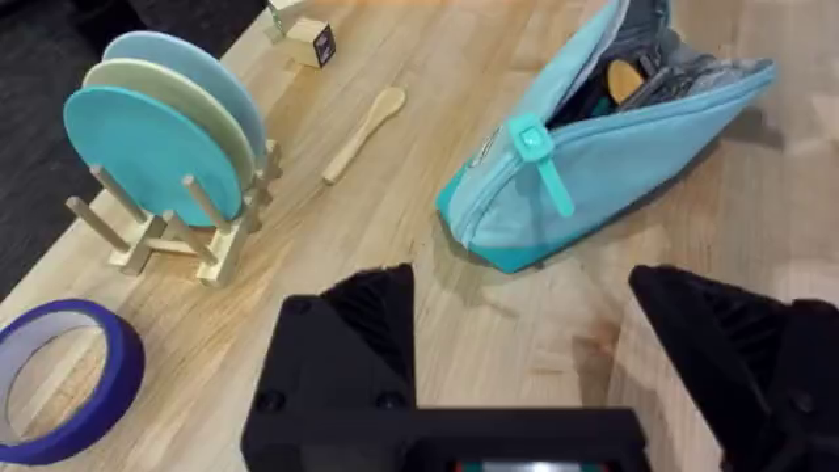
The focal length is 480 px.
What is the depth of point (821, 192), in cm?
33.6
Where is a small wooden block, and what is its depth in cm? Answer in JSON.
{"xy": [310, 39], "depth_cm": 42.5}
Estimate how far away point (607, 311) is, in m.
0.303
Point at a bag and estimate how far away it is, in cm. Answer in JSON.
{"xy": [548, 181], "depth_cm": 25.3}
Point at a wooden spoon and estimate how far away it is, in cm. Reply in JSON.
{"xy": [388, 102], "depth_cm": 41.0}
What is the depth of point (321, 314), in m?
0.143
